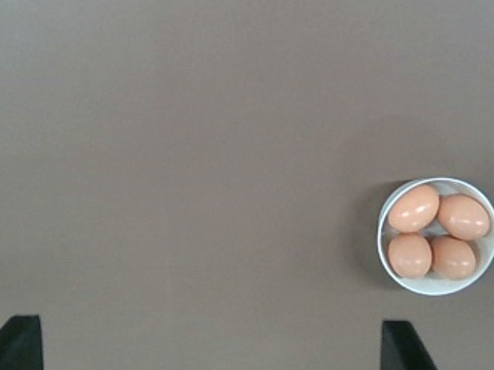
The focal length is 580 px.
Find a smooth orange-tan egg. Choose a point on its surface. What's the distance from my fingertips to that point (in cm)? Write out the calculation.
Where the fingertips would meet: at (217, 332), depth ≈ 16.4 cm
Smooth orange-tan egg: at (411, 213), depth ≈ 56.2 cm
Forward = object depth - fingertip depth = 56.2 - 16.4 = 39.8 cm
Right of the fingertips ≈ 16.3 cm
Down from the fingertips ≈ 2.9 cm
Distance = sqrt(forward^2 + right^2 + down^2) = sqrt(39.8^2 + 16.3^2 + 2.9^2) = 43.1 cm
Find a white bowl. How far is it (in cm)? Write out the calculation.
Pixel: (432, 284)
Edge pixels: (437, 177), (437, 294)
Size in the image = 294 - 177 = 117 px
True size ≈ 11.9 cm
Distance = focal length * true size / size in the image = 580 * 11.9 / 117 = 59.0 cm
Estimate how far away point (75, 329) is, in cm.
61.4
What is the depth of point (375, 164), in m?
0.595
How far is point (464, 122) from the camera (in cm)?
59.1
